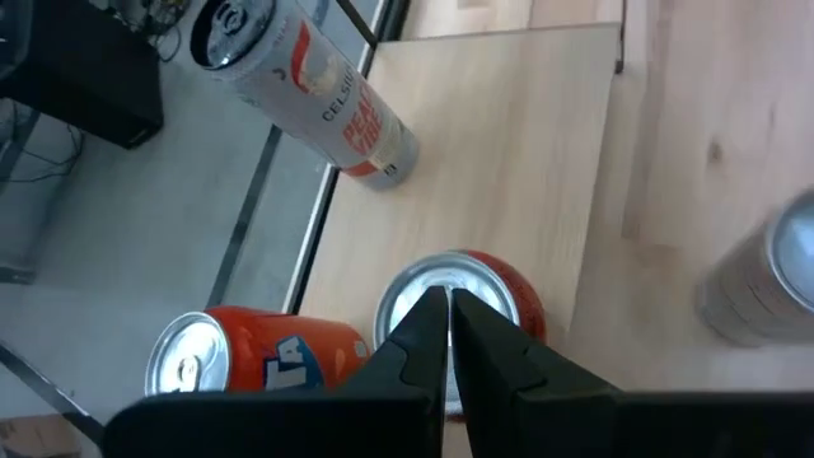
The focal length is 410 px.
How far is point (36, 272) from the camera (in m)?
2.19
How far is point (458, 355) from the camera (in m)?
0.09
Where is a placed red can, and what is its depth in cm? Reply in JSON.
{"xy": [230, 349], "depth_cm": 18.4}
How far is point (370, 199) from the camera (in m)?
0.32
